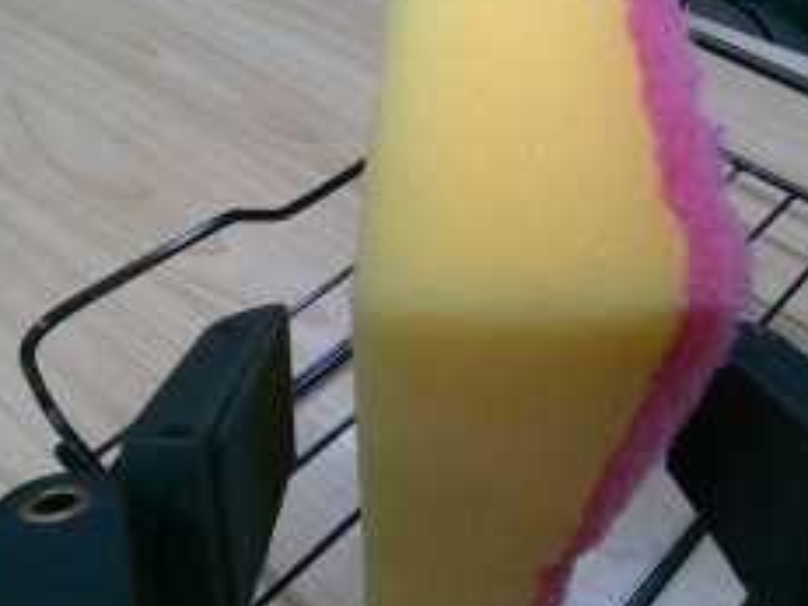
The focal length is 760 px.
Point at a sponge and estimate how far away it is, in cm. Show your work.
Location: (550, 288)
Edge pixels: (355, 290), (746, 290)
Span in the image = 746 − 355 = 391 px
True span ≈ 2.8 cm
Distance = focal length × true span / span in the image = 760 × 2.8 / 391 = 5.4 cm
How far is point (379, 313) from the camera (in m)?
0.058
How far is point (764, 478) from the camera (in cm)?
8.3
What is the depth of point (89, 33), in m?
0.349
